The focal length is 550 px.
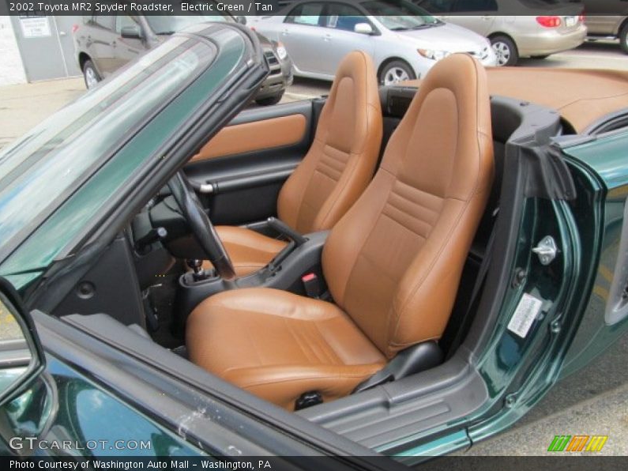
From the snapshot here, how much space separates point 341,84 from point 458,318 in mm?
1323

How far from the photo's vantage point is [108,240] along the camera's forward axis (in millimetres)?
1201

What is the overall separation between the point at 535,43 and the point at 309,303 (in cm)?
831

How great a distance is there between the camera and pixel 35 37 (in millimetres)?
10254

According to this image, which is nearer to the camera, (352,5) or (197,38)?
(197,38)

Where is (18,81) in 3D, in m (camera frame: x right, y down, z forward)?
(-5.64, -2.93, 10.52)

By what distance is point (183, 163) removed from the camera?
1328 mm

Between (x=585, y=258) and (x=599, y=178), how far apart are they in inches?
7.9

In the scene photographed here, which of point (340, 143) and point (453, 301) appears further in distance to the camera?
point (340, 143)

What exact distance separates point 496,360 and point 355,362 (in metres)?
0.46

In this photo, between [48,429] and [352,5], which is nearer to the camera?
[48,429]

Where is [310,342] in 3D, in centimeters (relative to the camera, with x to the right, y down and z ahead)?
(-1, 36, 187)

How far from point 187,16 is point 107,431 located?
7.32m

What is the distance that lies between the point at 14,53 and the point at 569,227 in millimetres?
11441

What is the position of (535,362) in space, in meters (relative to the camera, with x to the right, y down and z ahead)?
(0.60, 0.34, 1.49)

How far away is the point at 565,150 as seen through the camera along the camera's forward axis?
142cm

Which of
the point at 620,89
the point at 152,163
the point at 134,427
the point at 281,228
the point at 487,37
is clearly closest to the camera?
the point at 134,427

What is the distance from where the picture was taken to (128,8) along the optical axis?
7.34 metres

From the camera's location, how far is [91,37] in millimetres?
8287

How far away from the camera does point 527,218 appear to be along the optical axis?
146 cm

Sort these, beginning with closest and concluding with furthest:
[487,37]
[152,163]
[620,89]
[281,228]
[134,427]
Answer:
[134,427] < [152,163] < [620,89] < [281,228] < [487,37]

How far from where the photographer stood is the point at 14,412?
0.84m

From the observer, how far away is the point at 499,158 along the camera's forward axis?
188 cm
